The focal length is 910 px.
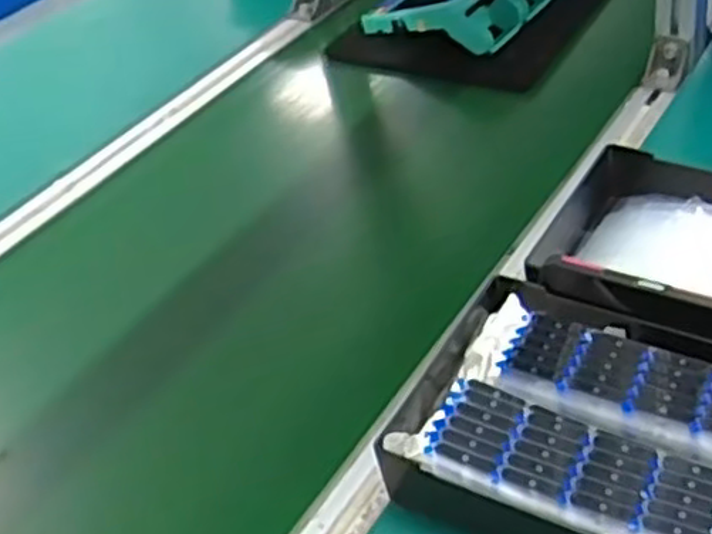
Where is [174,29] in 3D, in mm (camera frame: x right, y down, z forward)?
(-230, -308, 1221)

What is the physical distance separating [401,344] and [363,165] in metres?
0.277

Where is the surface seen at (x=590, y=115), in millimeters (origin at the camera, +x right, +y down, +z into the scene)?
(225, -146, 854)

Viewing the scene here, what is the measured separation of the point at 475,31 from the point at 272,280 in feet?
1.154

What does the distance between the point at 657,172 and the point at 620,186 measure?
3.2cm

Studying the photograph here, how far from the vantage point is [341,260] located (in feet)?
2.639

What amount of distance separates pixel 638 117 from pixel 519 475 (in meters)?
0.455

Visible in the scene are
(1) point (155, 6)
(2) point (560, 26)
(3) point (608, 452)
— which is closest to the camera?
(3) point (608, 452)

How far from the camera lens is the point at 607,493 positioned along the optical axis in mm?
473

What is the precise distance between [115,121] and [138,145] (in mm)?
128

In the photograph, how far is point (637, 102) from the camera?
0.842 m

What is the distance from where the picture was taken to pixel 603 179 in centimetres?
71.3

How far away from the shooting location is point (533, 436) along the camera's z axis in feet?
1.658

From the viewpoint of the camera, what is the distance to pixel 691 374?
511 millimetres

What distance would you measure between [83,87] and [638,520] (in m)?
0.901

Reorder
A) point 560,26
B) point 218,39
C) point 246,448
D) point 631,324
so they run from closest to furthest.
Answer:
point 631,324
point 246,448
point 560,26
point 218,39

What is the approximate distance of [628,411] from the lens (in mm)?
503

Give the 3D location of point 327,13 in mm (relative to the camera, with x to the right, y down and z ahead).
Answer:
(-32, -302, 1095)

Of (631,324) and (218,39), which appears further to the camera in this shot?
(218,39)

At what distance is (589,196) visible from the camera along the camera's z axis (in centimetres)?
70.4

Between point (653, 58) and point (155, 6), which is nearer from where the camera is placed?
point (653, 58)

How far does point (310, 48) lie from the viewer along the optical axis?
1.099m

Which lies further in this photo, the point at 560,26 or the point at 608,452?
the point at 560,26
